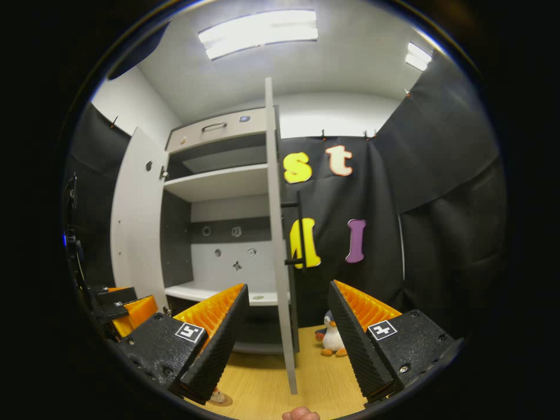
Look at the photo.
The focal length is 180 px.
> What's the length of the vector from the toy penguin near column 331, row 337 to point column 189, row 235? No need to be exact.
around 0.78 m
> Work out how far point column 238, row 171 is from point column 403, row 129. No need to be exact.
around 1.06 m
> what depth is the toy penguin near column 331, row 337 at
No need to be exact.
around 0.41 m
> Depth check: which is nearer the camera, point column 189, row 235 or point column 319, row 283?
point column 189, row 235
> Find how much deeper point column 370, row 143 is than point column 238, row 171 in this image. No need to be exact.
around 0.56 m
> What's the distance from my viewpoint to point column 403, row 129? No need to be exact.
around 0.77 m
